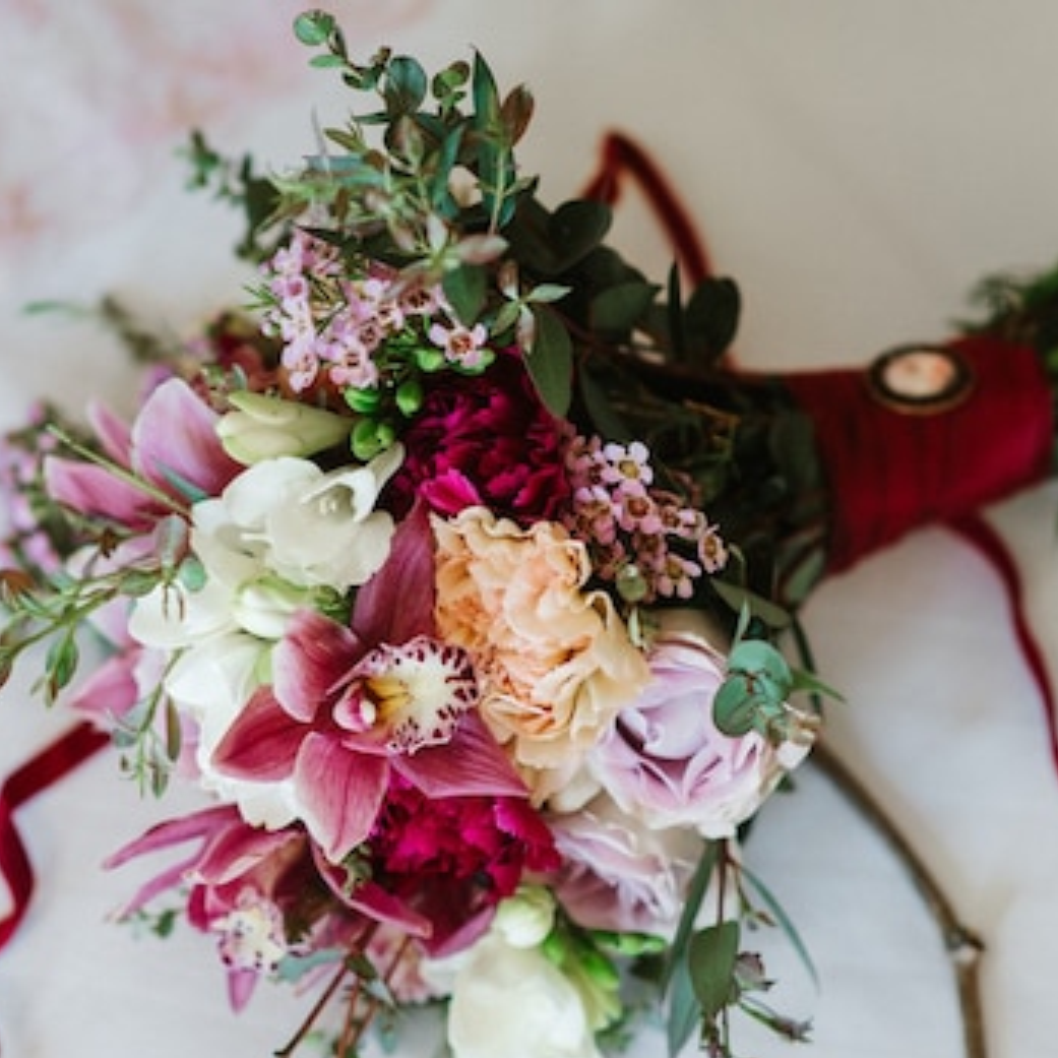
Tell me if the pink orchid bloom @ 370,708 would slide into a 40 mm opening without touching the sides. Answer yes or no.
Answer:
No.
depth from camera for the small white flower @ 516,1007
Answer:
Around 694 mm.
what depth is the pink orchid bloom @ 370,708 at
Answer:
Around 610 mm.
distance from the small white flower @ 516,1007 to the pink orchid bloom @ 370,708?
Answer:
Around 123 mm.
